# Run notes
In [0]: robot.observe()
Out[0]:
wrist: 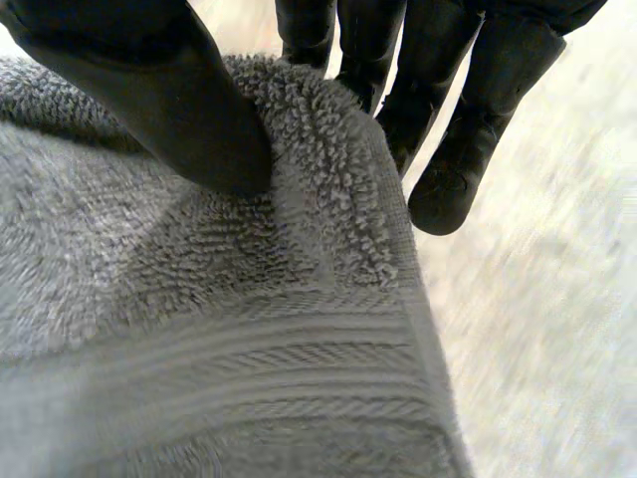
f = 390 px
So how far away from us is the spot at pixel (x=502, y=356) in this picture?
Looks like 0.531 m.
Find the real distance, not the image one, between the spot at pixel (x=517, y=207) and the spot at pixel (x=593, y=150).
Just about 0.135 m.
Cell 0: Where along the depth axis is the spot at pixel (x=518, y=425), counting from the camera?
Maybe 0.506 m.
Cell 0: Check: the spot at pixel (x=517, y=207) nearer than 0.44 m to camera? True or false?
false
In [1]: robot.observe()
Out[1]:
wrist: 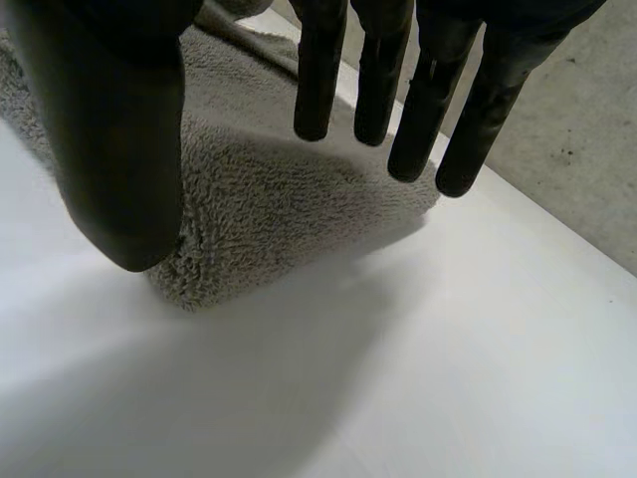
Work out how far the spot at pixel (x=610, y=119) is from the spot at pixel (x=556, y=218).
~0.139 m
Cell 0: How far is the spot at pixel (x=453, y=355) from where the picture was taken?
The camera is 0.547 m from the spot at pixel (x=453, y=355).
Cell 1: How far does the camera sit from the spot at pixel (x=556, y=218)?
I'd estimate 0.546 m.
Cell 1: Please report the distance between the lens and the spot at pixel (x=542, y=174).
Roughly 0.550 m from the viewpoint.
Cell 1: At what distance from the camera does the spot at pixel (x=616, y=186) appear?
Close to 0.503 m.
